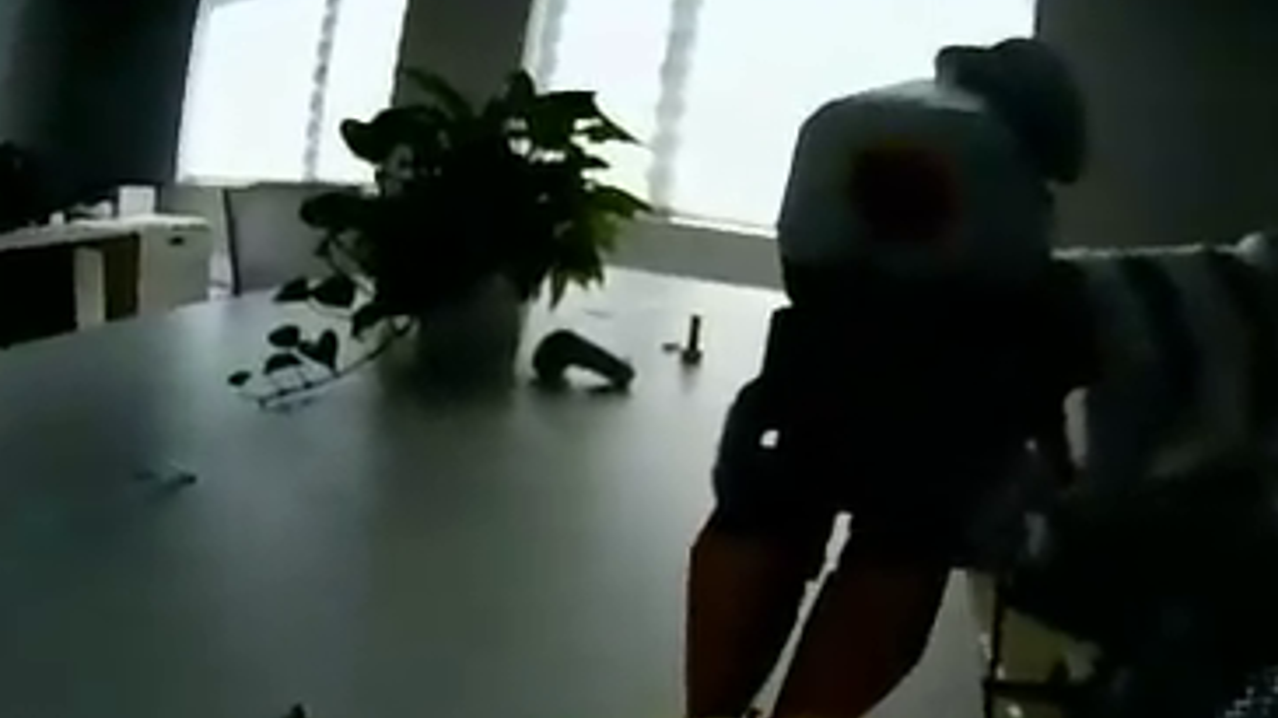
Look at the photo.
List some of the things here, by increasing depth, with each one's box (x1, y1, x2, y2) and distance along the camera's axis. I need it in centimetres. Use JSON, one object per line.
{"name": "green potted plant", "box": [266, 70, 648, 382], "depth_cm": 76.7}
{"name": "black handheld tool", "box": [532, 329, 634, 389], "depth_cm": 85.8}
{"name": "white cabinet", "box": [137, 221, 214, 315], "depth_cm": 234.2}

